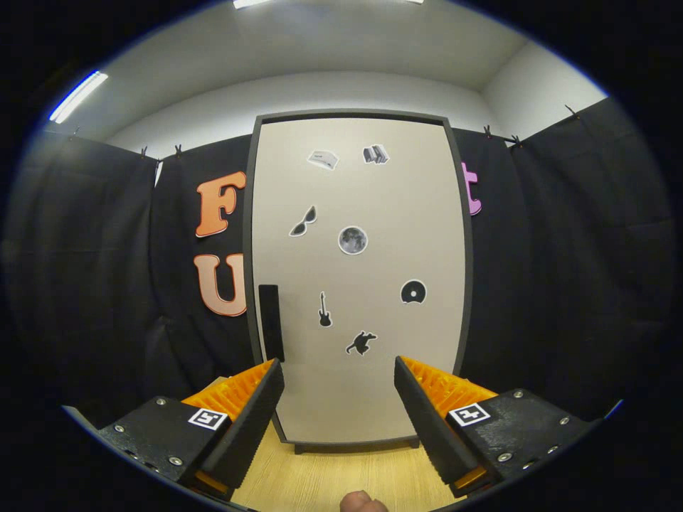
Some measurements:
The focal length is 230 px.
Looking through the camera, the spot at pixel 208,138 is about 99.4 cm away.
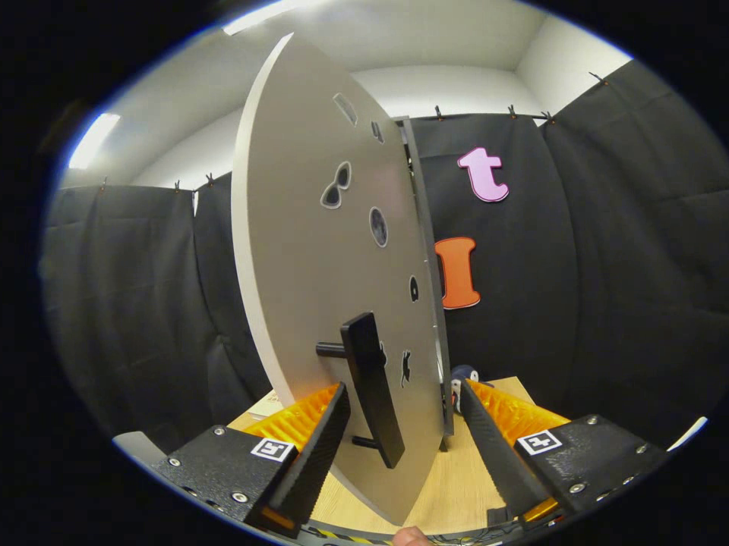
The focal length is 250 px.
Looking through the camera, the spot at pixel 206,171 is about 123.7 cm away.
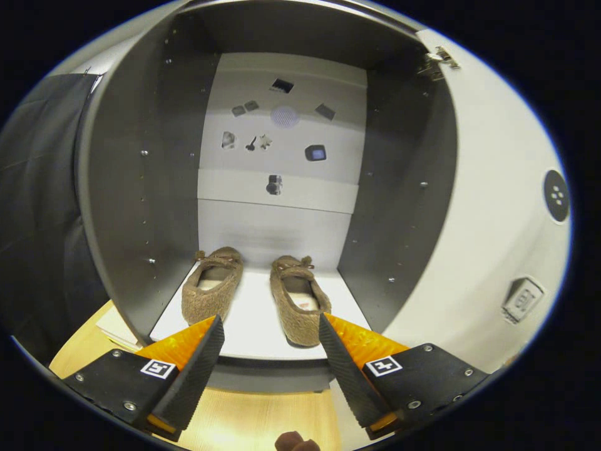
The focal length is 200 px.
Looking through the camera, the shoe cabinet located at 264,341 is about 23.7 cm away.
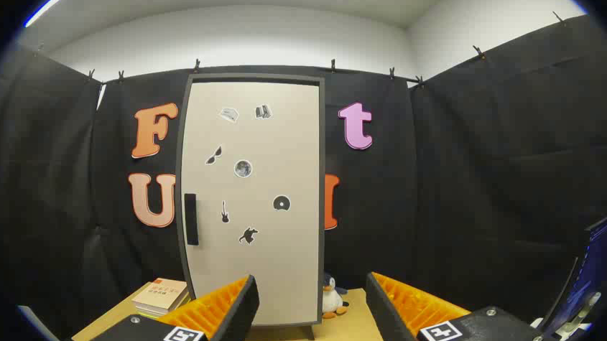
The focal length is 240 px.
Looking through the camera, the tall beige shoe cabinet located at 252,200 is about 54.3 cm away.
